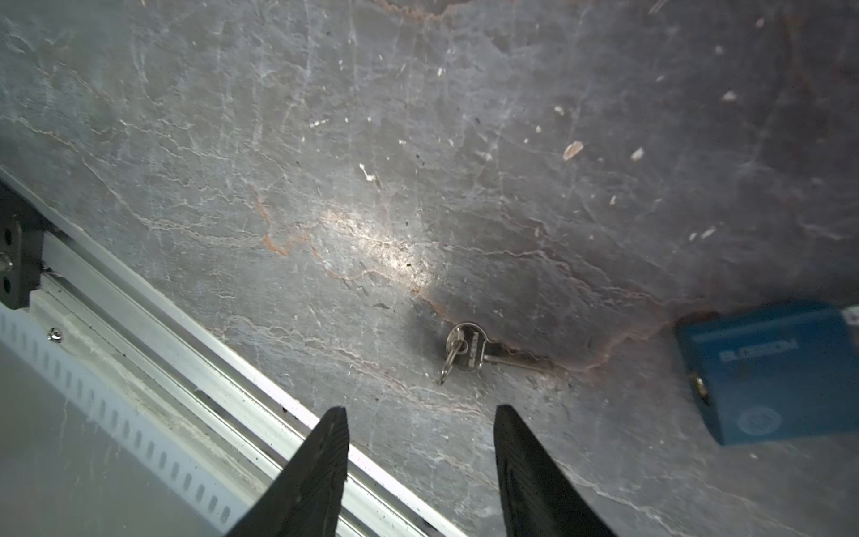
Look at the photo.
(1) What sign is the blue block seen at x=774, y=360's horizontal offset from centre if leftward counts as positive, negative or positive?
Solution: negative
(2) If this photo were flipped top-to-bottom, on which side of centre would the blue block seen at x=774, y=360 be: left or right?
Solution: right
